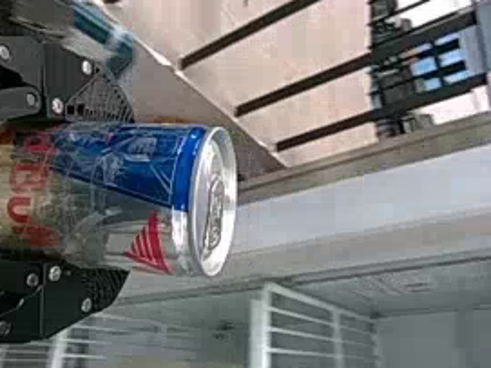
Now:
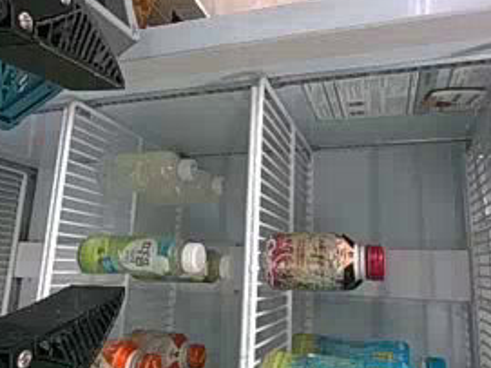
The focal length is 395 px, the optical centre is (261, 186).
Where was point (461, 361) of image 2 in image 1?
out of view
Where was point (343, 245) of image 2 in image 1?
out of view
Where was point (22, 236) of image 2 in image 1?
out of view
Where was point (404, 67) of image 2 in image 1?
[468, 258]
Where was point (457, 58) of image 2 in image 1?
out of view
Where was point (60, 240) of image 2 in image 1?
out of view
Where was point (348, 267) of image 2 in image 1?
out of view
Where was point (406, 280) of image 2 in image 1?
out of view
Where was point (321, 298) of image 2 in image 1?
out of view
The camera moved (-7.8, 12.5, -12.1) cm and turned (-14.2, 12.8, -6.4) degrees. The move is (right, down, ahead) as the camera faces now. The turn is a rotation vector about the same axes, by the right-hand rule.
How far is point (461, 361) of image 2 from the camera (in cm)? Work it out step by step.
In image 1: out of view, so can't triangulate
Depth ~ 64.4 cm
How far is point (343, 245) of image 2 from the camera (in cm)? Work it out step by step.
In image 1: out of view, so can't triangulate
Depth ~ 42.7 cm
